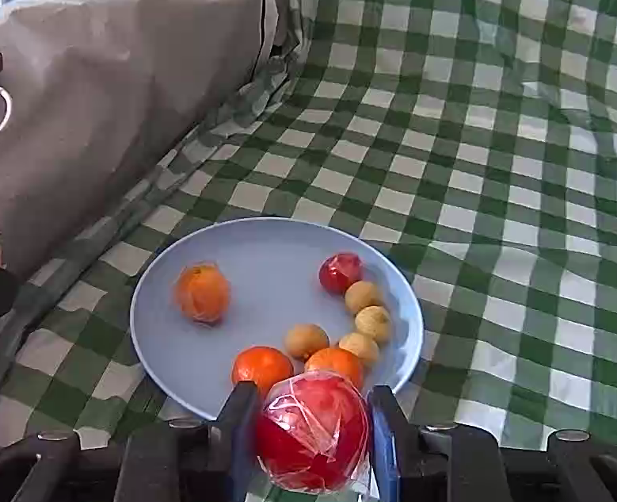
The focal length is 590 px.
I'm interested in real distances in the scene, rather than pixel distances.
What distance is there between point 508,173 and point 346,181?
0.579 feet

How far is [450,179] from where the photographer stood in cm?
58.3

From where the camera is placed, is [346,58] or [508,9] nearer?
[508,9]

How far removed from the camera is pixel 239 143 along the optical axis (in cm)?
60.4

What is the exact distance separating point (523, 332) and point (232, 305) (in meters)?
0.22

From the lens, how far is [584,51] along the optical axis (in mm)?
629

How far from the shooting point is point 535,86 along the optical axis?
633mm

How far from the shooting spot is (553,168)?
60.7 centimetres

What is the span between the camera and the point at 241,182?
1.796ft

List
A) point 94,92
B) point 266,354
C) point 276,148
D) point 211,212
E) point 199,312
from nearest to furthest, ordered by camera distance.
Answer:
point 266,354
point 199,312
point 94,92
point 211,212
point 276,148

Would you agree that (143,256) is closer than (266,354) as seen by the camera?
No

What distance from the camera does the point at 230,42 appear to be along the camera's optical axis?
0.58 metres

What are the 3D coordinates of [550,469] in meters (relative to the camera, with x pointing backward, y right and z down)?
(-0.088, 0.040, 0.036)

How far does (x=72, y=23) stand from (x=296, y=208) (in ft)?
0.83

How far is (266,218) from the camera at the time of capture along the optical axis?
1.541 feet

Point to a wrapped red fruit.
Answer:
(312, 429)

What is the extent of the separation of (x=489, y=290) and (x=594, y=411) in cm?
13.5

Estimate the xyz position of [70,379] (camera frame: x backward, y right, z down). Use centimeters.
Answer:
(-36.0, -15.6, 8.3)
